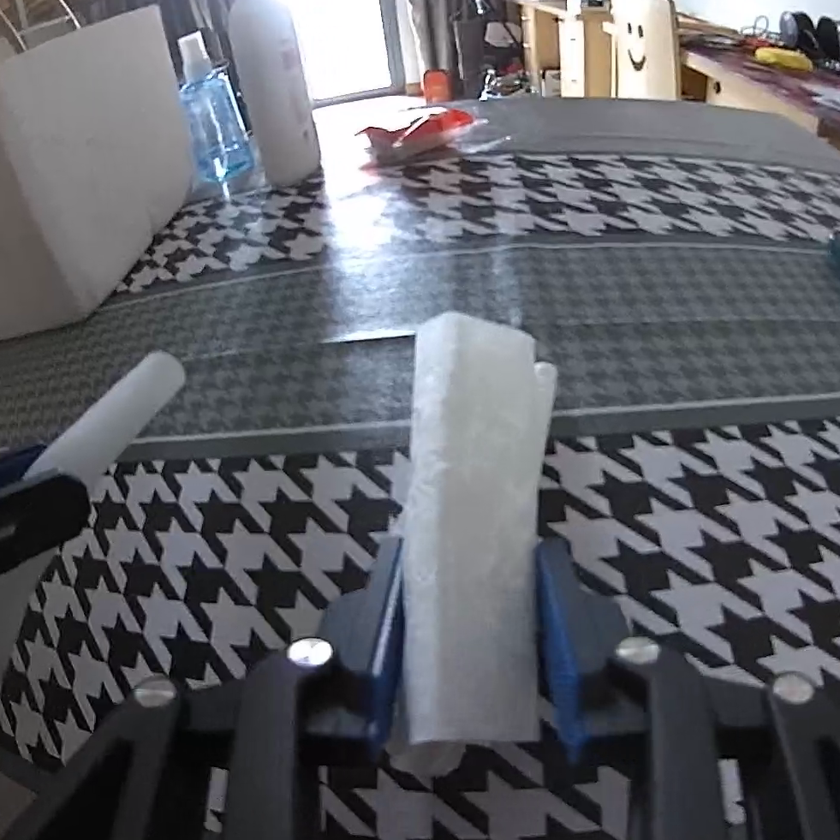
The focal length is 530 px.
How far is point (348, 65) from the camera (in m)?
3.11
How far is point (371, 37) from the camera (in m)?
2.96
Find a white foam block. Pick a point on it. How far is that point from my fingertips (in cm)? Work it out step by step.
Where the fingertips would meet: at (475, 563), depth ≈ 12.9 cm
White foam block: at (481, 390), depth ≈ 13.0 cm
Ahead = object depth − fingertip depth = 13.0 − 12.9 = 0.1 cm
Right of the fingertips ≈ 0.1 cm
Down from the fingertips ≈ -4.4 cm
Straight-line distance = √(ahead² + right² + down²) = √(0.1² + 0.1² + (-4.4)²) = 4.4 cm
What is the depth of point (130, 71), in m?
0.23
